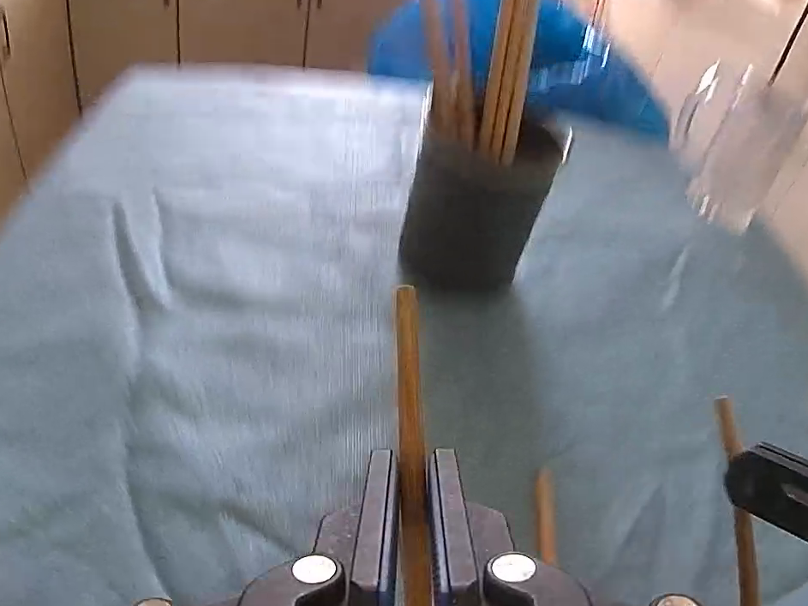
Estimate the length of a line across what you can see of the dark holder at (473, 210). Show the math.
Physical span ≈ 6.9 cm
Edges: (415, 174), (535, 220)
Apparent span = √((535 − 415)² + (220 − 174)²) = 129 px
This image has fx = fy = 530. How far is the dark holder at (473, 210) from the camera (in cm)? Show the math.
Distance = focal length × physical span ÷ apparent span = 530 × 6.9 ÷ 129 = 28.3 cm
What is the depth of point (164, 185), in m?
0.334
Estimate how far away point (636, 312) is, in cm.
33.9
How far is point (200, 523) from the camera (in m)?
0.196
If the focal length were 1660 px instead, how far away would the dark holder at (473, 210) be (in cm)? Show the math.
Distance = focal length × physical span ÷ apparent span = 1660 × 6.9 ÷ 129 = 88.8 cm
